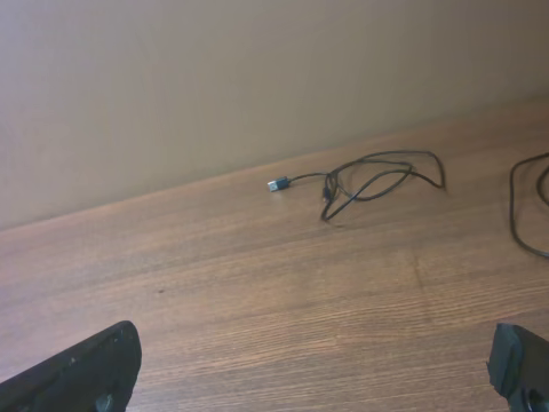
The lateral shift required before the jaws line up with the small plug located at (277, 184) is 65 mm left.
